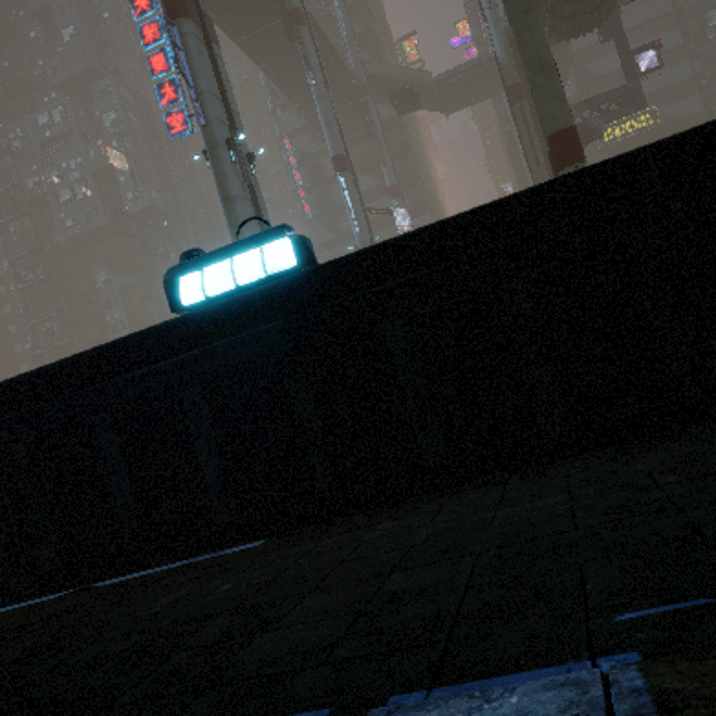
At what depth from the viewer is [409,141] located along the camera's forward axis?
60561 mm

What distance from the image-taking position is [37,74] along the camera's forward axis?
76443 mm

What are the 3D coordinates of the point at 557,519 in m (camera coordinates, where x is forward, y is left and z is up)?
(2.59, -0.93, -0.75)

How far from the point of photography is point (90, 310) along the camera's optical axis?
2928 inches

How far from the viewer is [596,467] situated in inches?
137

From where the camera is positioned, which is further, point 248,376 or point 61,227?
point 61,227

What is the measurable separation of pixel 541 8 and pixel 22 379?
30315mm

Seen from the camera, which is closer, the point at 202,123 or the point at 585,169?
the point at 585,169

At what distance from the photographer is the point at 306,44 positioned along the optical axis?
36.2 m

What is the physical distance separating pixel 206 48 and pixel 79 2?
66.3 m

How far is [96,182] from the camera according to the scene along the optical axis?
71.3 meters

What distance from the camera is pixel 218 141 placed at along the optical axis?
66.6 ft

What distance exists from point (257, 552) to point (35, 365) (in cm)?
8189

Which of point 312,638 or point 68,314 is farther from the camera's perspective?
point 68,314

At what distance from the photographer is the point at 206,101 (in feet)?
67.0

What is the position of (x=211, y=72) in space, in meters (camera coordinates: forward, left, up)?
(21.16, 4.75, 9.53)

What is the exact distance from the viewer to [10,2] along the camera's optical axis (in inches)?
3050

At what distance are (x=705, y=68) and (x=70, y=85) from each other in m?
68.7

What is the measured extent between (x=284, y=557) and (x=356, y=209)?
1295 inches

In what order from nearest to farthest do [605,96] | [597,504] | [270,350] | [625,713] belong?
[625,713], [597,504], [270,350], [605,96]

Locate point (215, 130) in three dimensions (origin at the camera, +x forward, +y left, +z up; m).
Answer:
(20.34, 4.48, 7.32)

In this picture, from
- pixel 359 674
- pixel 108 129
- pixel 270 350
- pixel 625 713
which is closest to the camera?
pixel 625 713

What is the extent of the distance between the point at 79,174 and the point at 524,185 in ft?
161
